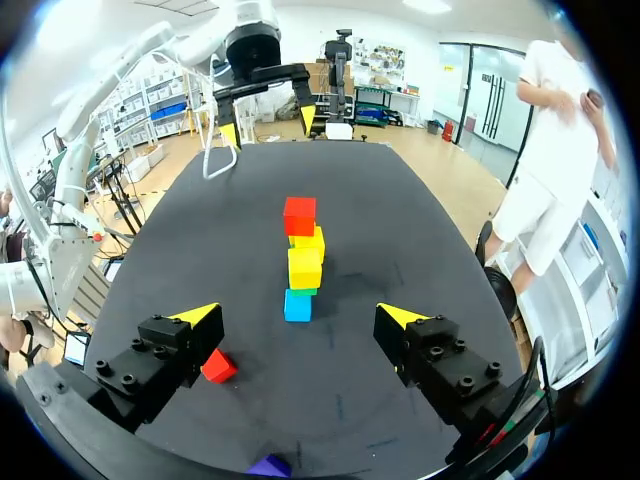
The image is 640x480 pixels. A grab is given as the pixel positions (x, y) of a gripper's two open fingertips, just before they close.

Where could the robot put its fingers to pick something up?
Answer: [[283, 275], [321, 218]]

